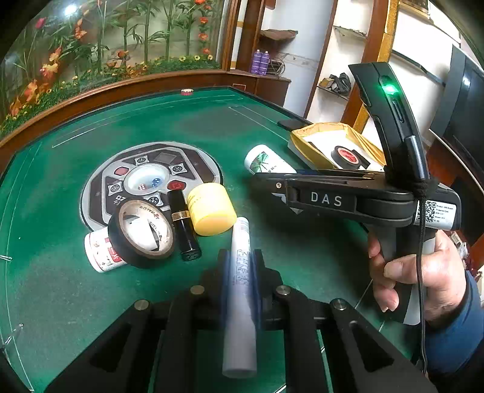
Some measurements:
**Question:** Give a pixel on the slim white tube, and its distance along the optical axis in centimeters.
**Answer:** (240, 290), 9 centimetres

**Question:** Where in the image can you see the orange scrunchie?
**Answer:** not in frame

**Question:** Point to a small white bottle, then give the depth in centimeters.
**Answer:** (101, 251), 11 centimetres

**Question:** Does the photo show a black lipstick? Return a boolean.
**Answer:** true

